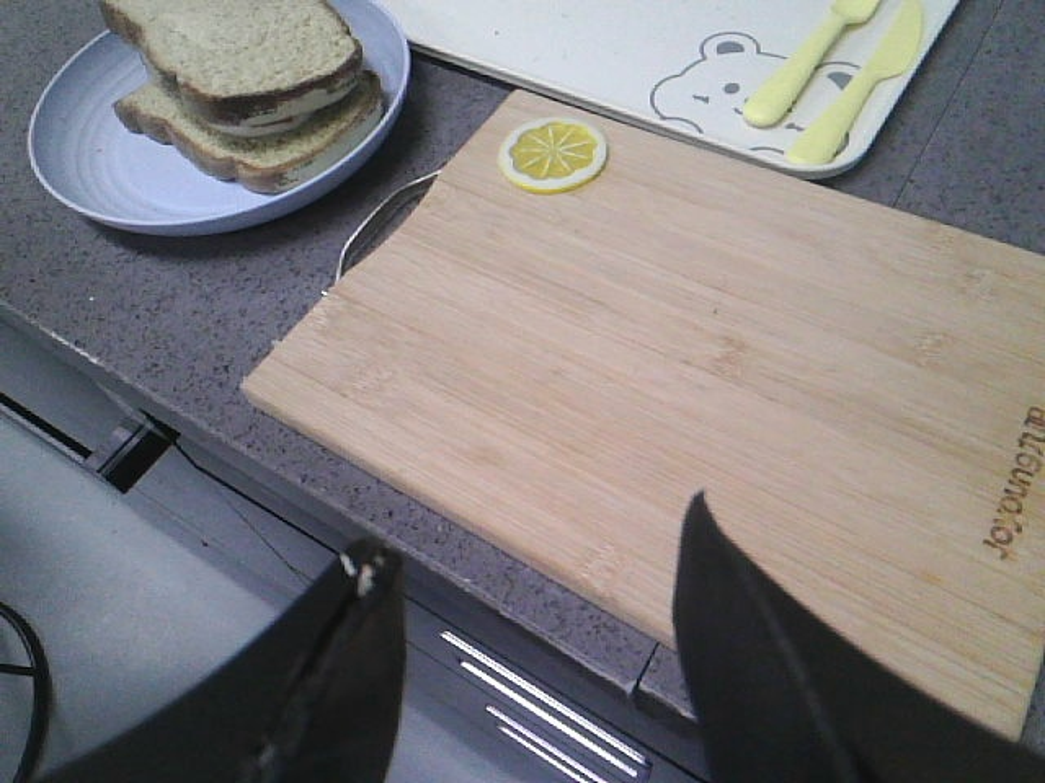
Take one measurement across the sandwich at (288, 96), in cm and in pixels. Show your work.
Actual span ≈ 15.5 cm
Edges: (128, 96), (381, 96)
Span in the image = 381 − 128 = 253 px
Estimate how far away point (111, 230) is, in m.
0.46
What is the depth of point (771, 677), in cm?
7.7
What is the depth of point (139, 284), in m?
0.43
